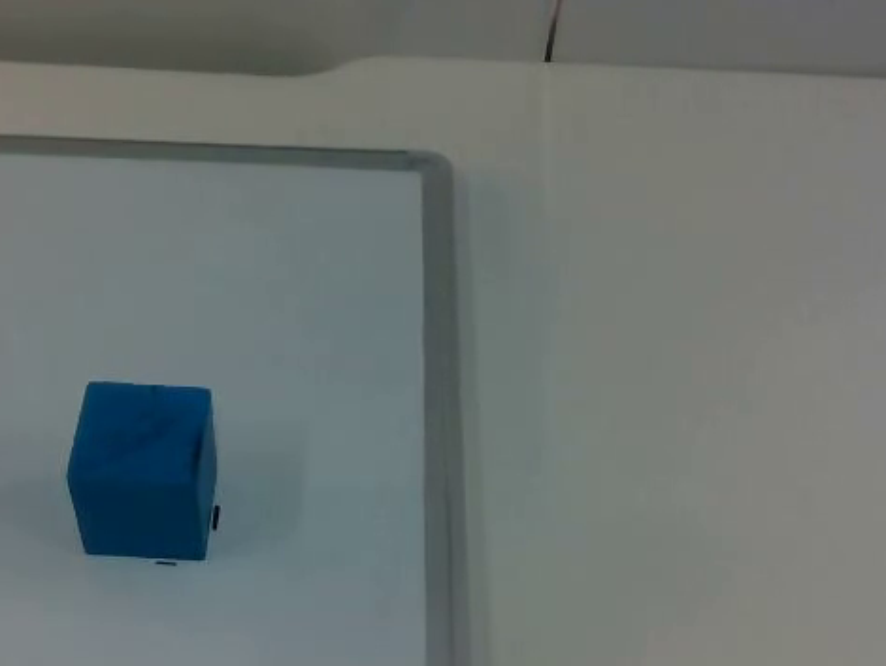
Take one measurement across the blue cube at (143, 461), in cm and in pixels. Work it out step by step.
Actual span ≈ 6.8 cm
Edge pixels: (143, 385), (143, 557)
Apparent span = 557 − 385 = 172 px
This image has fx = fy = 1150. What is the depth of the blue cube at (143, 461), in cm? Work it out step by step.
Depth = focal length × actual span / apparent span = 1150 × 6.8 / 172 = 45.5 cm
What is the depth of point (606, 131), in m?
0.661
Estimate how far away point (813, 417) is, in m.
0.518
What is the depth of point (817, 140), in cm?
65.7
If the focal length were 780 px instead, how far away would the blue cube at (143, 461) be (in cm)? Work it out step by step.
Depth = focal length × actual span / apparent span = 780 × 6.8 / 172 = 30.8 cm
